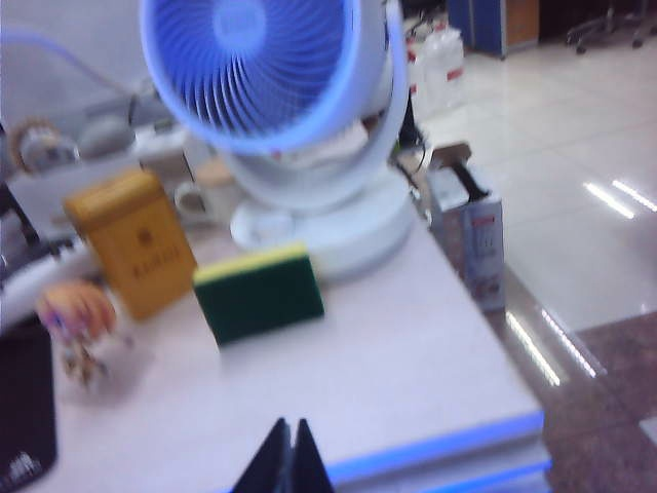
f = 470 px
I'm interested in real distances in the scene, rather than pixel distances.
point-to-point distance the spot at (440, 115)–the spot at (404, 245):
9.6 ft.
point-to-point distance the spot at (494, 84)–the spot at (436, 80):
1.8 ft.
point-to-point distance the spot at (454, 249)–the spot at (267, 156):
3.2 ft.
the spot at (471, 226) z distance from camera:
4.3 ft.
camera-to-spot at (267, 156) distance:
1.7 ft.
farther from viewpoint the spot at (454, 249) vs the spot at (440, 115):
The spot at (440, 115).
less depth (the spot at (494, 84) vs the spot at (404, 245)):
The spot at (404, 245).
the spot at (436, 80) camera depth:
10.9 ft.
